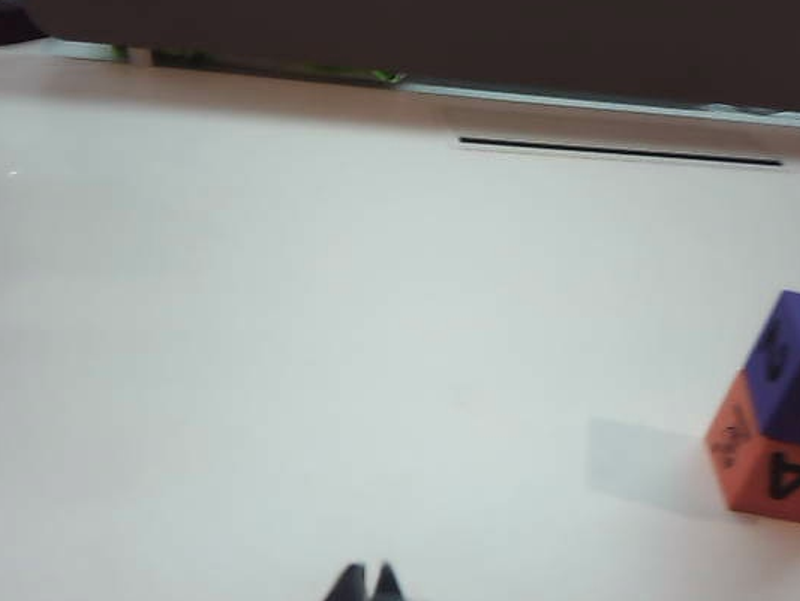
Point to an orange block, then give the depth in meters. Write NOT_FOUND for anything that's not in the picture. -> (776, 463), 0.32 m
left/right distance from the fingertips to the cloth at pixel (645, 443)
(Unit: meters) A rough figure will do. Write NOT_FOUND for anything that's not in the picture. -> NOT_FOUND
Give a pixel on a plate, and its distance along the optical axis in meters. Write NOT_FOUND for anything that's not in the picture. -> NOT_FOUND
